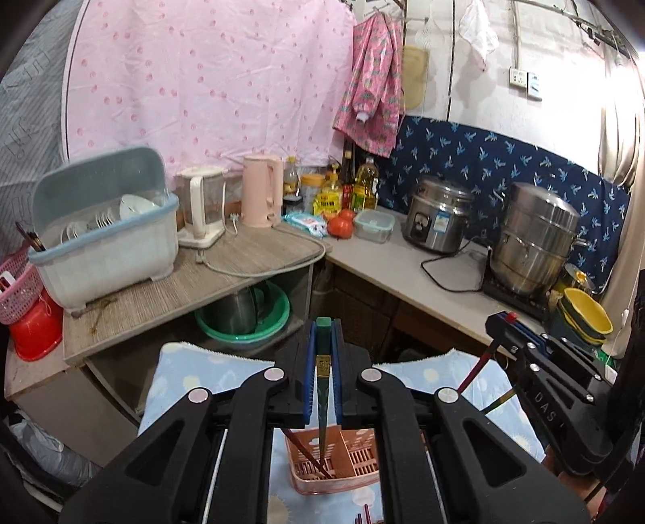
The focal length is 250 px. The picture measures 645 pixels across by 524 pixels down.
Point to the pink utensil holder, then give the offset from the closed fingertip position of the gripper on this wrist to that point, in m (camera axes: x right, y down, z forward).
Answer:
[343, 464], offset (0.025, 0.210, 0.096)

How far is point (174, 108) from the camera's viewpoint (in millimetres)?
529

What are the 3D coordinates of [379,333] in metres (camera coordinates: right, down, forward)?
(0.213, 0.272, 0.901)

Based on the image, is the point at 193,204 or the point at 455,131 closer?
the point at 193,204

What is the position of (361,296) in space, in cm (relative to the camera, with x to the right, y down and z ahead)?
(14.2, 12.6, 90.6)

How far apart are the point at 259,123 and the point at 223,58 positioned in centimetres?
29.9

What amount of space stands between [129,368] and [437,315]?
38.78 inches

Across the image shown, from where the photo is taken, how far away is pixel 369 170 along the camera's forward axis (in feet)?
3.224

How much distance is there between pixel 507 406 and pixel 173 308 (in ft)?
2.387

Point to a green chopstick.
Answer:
[321, 403]

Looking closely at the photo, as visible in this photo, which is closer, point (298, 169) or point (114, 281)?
point (114, 281)

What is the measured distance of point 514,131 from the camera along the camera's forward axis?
2.441 ft

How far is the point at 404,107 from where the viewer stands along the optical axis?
39.07 inches

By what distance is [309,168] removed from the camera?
1102mm

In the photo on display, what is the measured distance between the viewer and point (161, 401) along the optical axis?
0.307 metres

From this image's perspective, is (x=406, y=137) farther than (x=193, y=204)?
Yes

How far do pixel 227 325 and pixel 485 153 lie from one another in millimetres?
1206

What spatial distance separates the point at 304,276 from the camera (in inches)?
33.84

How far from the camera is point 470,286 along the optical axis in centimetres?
70.2
